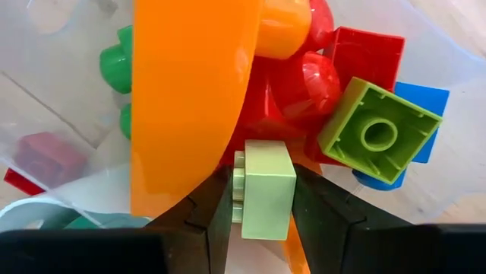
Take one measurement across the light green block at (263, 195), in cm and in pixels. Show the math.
True span ≈ 4.2 cm
Edges: (261, 239), (266, 141)
Span in pixels = √((266 − 261)² + (239 − 141)²) = 98 px
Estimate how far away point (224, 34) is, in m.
0.076
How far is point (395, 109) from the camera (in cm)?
9.7
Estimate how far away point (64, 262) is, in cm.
3.4
